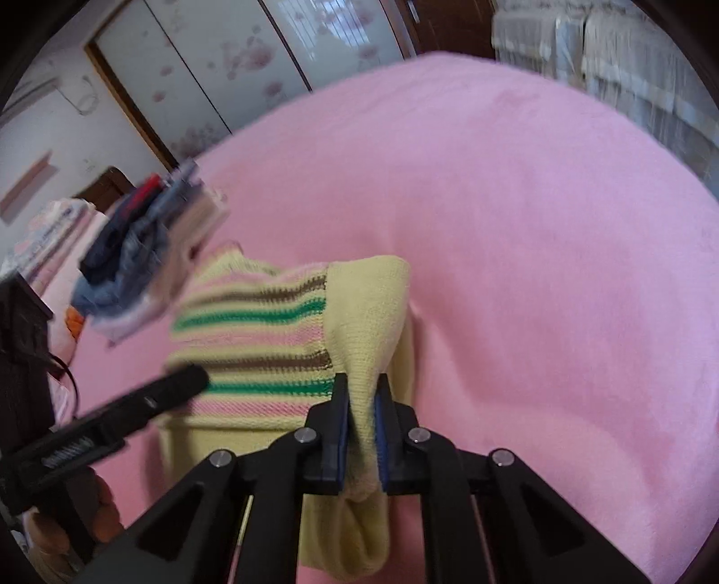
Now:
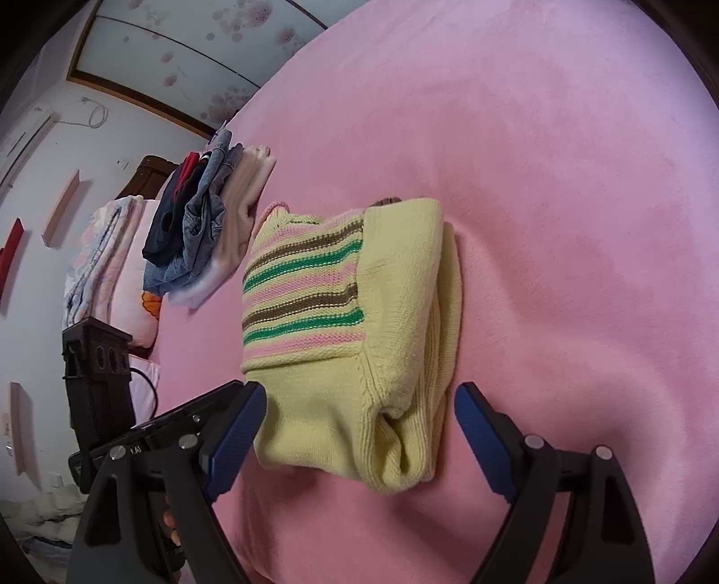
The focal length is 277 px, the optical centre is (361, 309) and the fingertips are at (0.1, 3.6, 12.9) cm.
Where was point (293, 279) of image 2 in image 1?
[239, 329]
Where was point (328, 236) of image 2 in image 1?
[285, 291]
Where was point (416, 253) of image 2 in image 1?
[382, 317]
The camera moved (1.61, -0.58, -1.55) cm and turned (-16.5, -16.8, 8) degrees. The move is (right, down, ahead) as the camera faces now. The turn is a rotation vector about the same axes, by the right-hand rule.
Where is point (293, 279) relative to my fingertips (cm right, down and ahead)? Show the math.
Same point in image 1: (239, 329)
Lens distortion: too large to triangulate
Depth ≈ 18.6 cm
Right of the camera ≈ -4.7 cm
Down from the camera ≈ -2.1 cm
Offset = (right, down, depth) − fingertips = (-4.7, -2.1, 18.6) − (0.1, 3.6, 12.9) = (-4.8, -5.7, 5.7) cm
Between the fingers? no
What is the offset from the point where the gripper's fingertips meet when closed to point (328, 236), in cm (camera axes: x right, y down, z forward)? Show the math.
Same point in image 1: (285, 291)
Lens distortion: too large to triangulate
Depth ≈ 18.3 cm
Right of the camera ≈ -2.3 cm
Down from the camera ≈ -5.0 cm
Offset = (right, down, depth) − fingertips = (-2.3, -5.0, 18.3) − (0.1, 3.6, 12.9) = (-2.4, -8.6, 5.4) cm
Between the fingers? no
